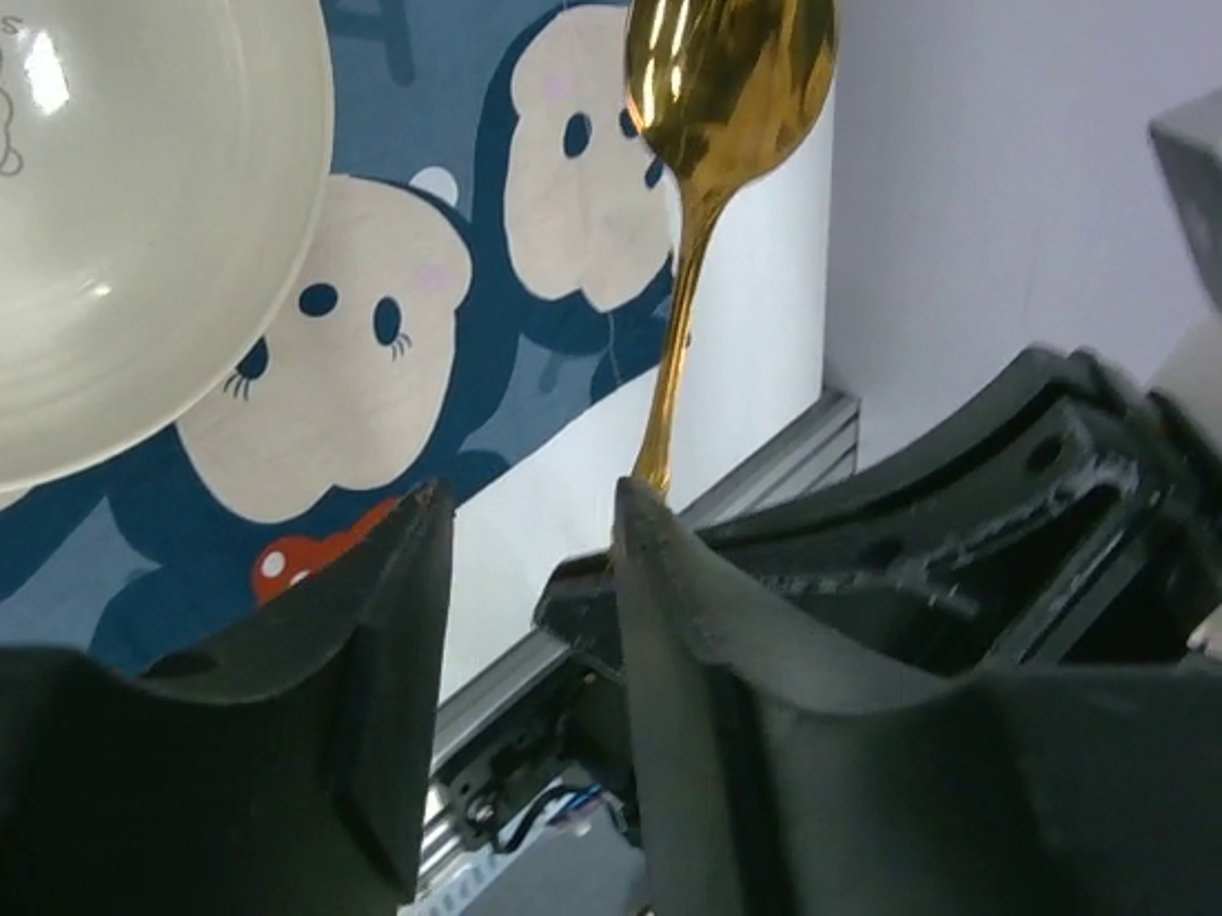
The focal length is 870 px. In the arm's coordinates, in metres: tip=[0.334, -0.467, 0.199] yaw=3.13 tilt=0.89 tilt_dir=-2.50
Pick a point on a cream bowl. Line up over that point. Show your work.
Cream bowl: at (25, 185)
Going straight down, the gripper lands at: (150, 305)
Offset right in the picture ≈ -0.027 m
Offset up in the picture ≈ 0.039 m
Picture right, in the arm's axes = (cos(yaw), sin(yaw)) = (cos(3.13), sin(3.13)) = (-1.000, 0.012)
Picture up, in the arm's axes = (-sin(yaw), cos(yaw)) = (-0.012, -1.000)
Move = offset right × picture right + offset up × picture up = -0.027 × (-1.000, 0.012) + 0.039 × (-0.012, -1.000) = (0.027, -0.039) m
Goal = tip + move = (0.334, -0.467) + (0.027, -0.039) = (0.361, -0.506) m
Distance to move = √(0.027² + (-0.039)²) = 0.047 m
Lined up to begin with (within 0.02 m)? 0.047 ≥ 0.02, so no
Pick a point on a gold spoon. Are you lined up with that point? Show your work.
Gold spoon: at (730, 29)
Going straight down, the gripper lands at: (150, 305)
Offset right in the picture ≈ 0.058 m
Offset up in the picture ≈ 0.075 m
Picture right, in the arm's axes = (cos(yaw), sin(yaw)) = (cos(3.13), sin(3.13)) = (-1.000, 0.012)
Picture up, in the arm's axes = (-sin(yaw), cos(yaw)) = (-0.012, -1.000)
Move = offset right × picture right + offset up × picture up = 0.058 × (-1.000, 0.012) + 0.075 × (-0.012, -1.000) = (-0.059, -0.074) m
Goal = tip + move = (0.334, -0.467) + (-0.059, -0.074) = (0.275, -0.541) m
Distance to move = √((-0.059)² + (-0.074)²) = 0.095 m
Lined up (within 0.02 m)? 0.095 ≥ 0.02, so no
